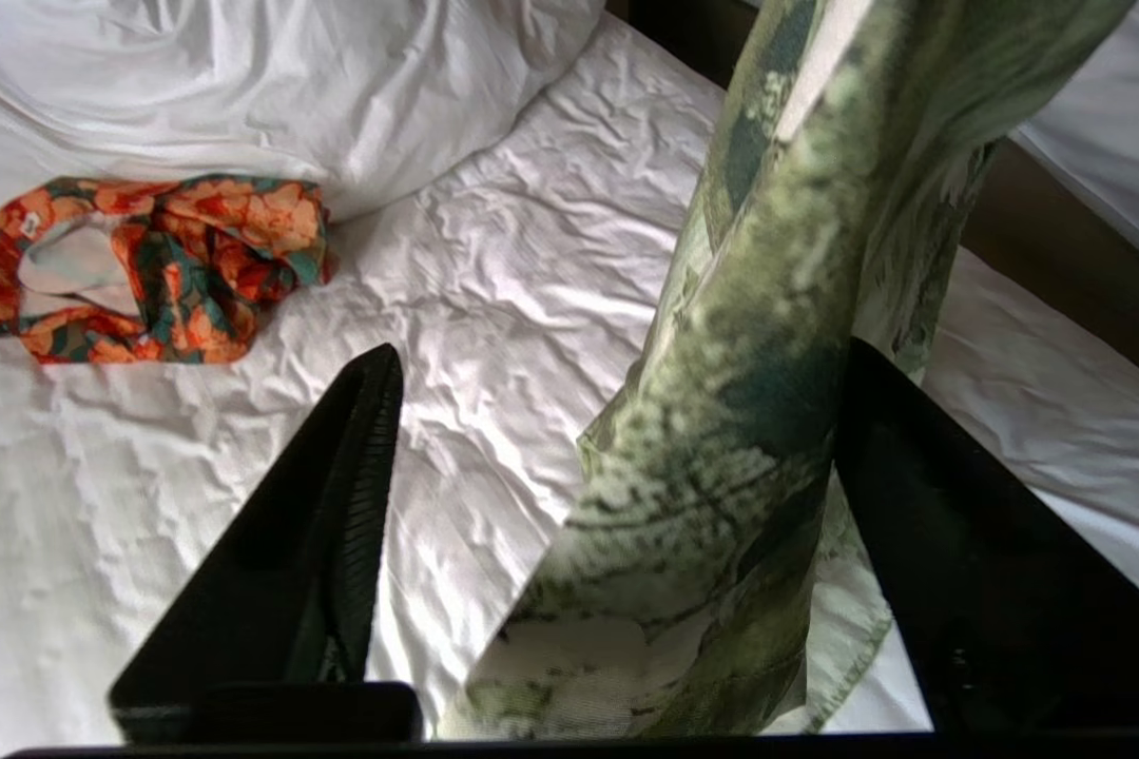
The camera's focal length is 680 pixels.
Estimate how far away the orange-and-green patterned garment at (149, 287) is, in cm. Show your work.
Real span ~ 20.9 cm
Edges: (148, 183), (151, 360)
Apparent span = sqrt((151 - 148)**2 + (360 - 183)**2) = 177 px
Distance from the camera = focal length * real span / apparent span = 680 * 20.9 / 177 = 80.3 cm
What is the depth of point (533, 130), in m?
0.954
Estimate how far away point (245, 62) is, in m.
0.775
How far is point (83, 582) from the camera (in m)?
0.650
